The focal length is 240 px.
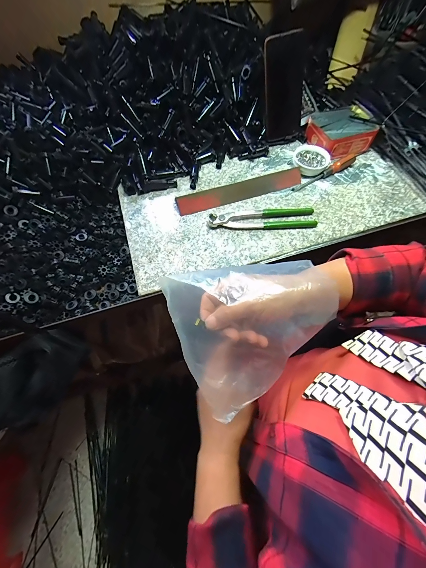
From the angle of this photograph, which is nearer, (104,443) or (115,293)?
(115,293)

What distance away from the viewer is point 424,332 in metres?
0.215

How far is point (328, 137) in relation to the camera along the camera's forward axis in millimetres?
492

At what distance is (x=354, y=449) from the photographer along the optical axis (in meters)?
0.187

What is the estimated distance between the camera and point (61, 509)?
88.8cm

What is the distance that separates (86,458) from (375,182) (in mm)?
1336

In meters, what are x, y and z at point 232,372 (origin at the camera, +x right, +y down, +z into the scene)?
(0.024, 0.106, 0.281)

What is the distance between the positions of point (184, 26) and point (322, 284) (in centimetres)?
61.8

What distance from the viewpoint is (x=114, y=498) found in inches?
32.97

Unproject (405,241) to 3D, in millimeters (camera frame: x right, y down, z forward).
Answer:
(456, -102, 556)

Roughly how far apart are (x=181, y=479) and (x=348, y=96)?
4.026ft

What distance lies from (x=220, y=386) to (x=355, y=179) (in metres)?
0.505

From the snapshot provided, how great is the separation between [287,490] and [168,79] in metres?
0.708

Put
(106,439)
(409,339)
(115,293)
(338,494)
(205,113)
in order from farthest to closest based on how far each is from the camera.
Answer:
(106,439) → (205,113) → (115,293) → (409,339) → (338,494)

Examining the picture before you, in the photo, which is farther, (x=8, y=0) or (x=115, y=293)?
(x=8, y=0)

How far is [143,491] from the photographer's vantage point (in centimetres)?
81.9

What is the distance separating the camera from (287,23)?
1.733ft

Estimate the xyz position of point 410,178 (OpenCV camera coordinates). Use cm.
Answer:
(41.3, -22.1, 49.2)

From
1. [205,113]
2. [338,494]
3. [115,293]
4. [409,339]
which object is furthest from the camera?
[205,113]

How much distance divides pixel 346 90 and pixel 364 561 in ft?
2.651

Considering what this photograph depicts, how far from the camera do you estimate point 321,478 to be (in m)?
0.180

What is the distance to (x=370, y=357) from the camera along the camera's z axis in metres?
0.250

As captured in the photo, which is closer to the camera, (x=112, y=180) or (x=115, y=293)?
(x=115, y=293)
